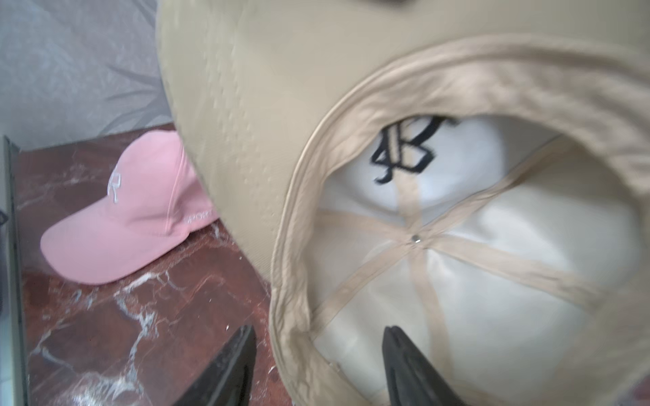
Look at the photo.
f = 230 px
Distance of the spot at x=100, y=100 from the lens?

53.1 cm

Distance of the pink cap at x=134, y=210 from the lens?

31.8 cm

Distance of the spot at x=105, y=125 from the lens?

56.1 cm

